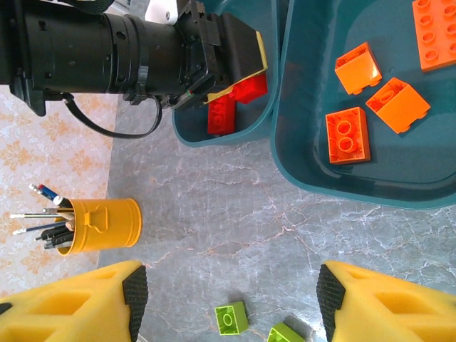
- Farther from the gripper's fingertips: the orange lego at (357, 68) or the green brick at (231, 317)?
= green brick
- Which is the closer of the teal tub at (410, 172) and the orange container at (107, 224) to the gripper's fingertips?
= teal tub
